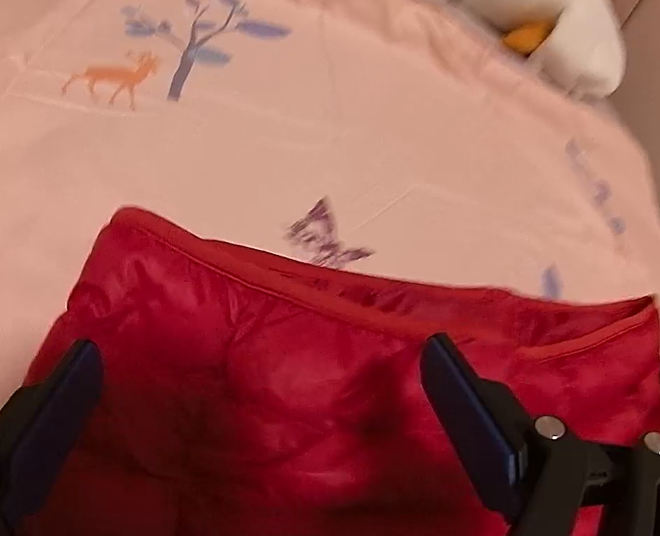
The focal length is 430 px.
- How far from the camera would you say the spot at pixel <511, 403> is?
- 90 millimeters
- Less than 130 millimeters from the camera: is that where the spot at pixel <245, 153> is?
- No
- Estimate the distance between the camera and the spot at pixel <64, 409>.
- 82 millimeters
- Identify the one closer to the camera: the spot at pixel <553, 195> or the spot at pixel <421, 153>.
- The spot at pixel <421, 153>
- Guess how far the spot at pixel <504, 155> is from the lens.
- 461 millimeters
